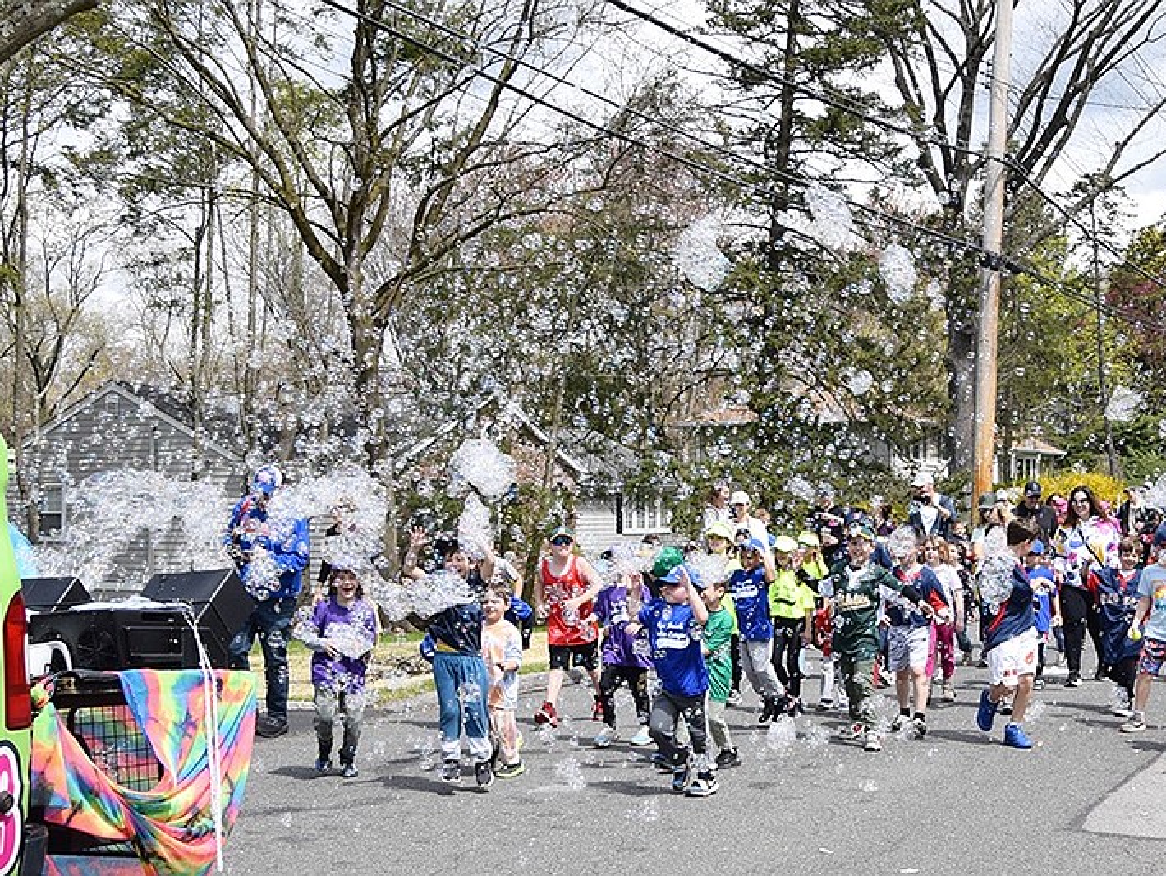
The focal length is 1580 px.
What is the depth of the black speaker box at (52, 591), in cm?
635.9
